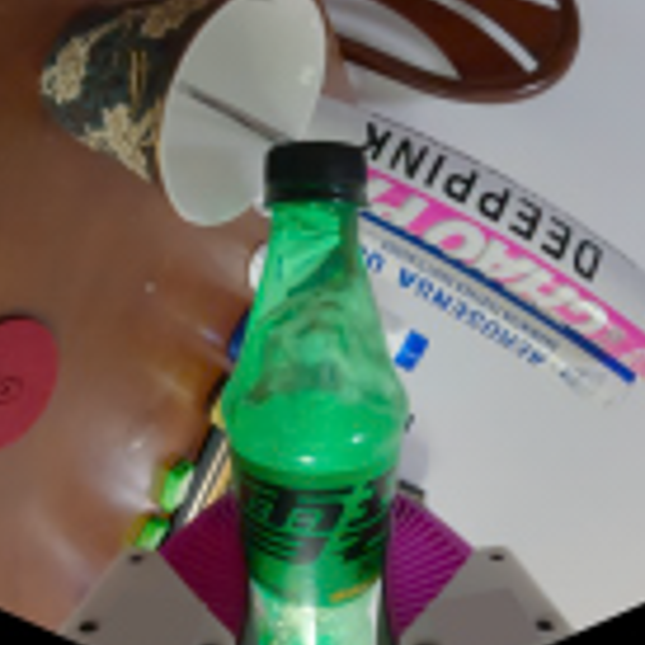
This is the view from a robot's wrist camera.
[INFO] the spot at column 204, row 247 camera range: 33.7 centimetres
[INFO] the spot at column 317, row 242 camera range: 10.2 centimetres
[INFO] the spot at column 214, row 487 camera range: 62.8 centimetres
